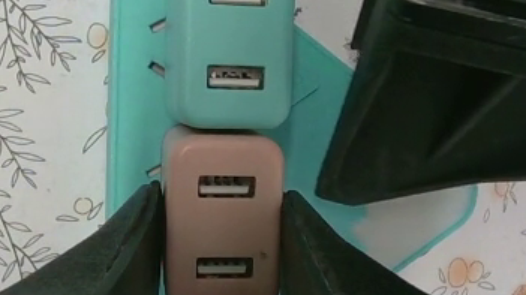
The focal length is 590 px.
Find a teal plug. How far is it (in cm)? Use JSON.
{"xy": [230, 23], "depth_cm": 13.0}
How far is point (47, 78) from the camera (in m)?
0.189
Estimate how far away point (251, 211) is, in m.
0.132
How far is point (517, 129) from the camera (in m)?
0.128
